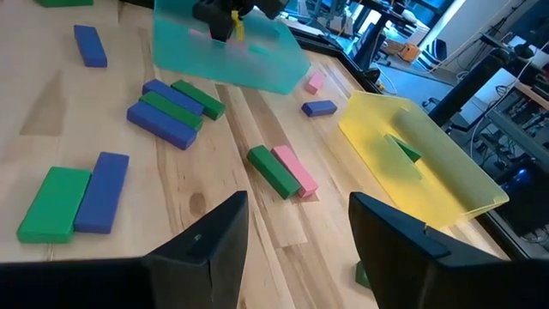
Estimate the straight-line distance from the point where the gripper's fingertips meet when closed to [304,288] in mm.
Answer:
187

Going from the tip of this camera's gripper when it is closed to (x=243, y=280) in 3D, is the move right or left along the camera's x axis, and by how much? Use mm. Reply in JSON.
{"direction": "left", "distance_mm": 42}

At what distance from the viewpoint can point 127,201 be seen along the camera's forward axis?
0.25 m

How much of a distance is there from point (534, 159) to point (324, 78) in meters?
2.67

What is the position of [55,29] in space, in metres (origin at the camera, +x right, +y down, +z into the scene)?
(-0.301, -0.168, 0.370)

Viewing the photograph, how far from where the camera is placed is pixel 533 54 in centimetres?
281.2

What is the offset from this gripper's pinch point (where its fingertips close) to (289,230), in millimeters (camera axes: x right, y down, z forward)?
(0, 63, 192)

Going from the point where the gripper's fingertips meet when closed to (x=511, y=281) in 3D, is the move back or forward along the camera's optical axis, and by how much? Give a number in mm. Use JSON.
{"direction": "back", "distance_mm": 66}

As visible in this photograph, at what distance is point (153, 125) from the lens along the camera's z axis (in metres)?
0.31

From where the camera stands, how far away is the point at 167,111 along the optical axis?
329 mm

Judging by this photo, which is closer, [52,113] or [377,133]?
[52,113]

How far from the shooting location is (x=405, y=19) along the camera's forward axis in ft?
9.37

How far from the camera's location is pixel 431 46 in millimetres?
4797

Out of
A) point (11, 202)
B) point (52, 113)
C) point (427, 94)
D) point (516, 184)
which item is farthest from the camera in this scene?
point (427, 94)

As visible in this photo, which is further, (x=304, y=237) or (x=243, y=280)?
(x=304, y=237)

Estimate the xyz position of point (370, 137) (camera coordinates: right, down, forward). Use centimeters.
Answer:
(14.7, -2.8, 45.3)

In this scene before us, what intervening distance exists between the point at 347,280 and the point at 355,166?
7.68 inches

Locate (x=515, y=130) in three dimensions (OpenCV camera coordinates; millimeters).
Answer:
(2237, -227, 2624)

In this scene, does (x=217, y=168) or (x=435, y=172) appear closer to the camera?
(x=217, y=168)

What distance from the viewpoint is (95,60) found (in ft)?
1.14

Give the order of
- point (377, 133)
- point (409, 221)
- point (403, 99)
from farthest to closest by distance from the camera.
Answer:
point (403, 99) → point (377, 133) → point (409, 221)

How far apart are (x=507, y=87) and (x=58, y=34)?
149.04 inches

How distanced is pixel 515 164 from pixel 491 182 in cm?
264.0

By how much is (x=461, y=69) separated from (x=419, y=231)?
5918 mm

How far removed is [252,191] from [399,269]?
25.2 centimetres

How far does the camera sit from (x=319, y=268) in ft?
0.93

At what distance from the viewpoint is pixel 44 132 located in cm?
26.1
